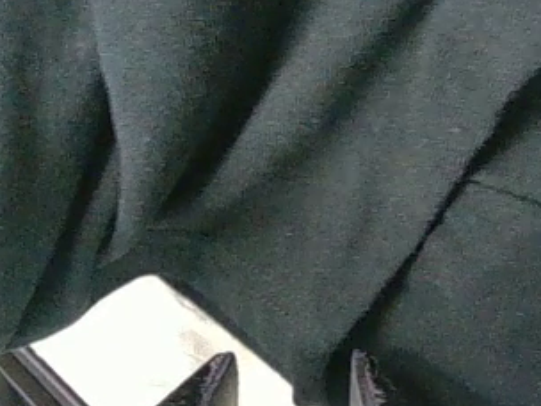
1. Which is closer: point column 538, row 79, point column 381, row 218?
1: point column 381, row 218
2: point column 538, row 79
2: point column 538, row 79
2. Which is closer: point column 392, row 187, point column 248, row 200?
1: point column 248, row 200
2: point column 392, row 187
2: point column 392, row 187
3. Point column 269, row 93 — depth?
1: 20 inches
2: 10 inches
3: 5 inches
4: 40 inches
3: 5 inches
